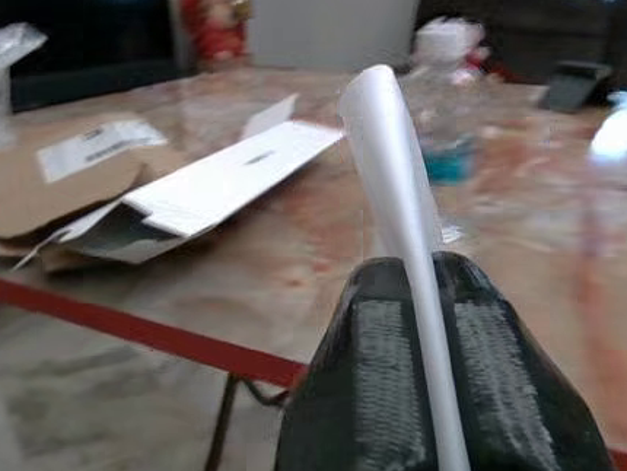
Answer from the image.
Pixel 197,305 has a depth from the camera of 32.2 centimetres.
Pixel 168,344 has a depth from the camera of 30.6 centimetres.
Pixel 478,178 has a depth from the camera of 50.8 centimetres.
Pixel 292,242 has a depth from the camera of 39.4 centimetres.
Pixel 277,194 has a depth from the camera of 47.8 centimetres.
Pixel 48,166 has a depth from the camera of 47.5 centimetres.
